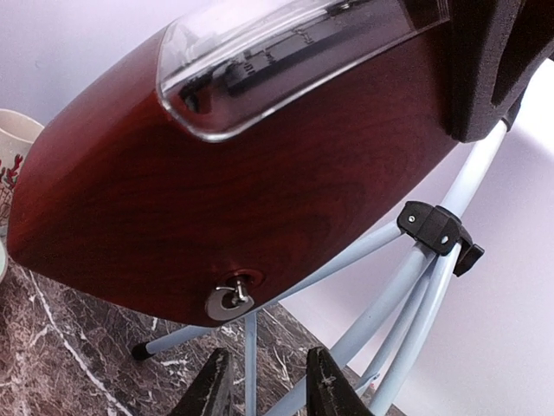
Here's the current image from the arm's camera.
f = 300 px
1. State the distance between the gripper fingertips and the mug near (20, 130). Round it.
The gap is 40 centimetres.
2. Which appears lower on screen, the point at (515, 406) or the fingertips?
The point at (515, 406) is lower in the picture.
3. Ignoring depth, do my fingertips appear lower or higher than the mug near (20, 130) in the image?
The fingertips are lower in the image.
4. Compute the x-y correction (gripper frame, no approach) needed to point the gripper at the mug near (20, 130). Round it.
Shift 32 centimetres left and 6 centimetres up.
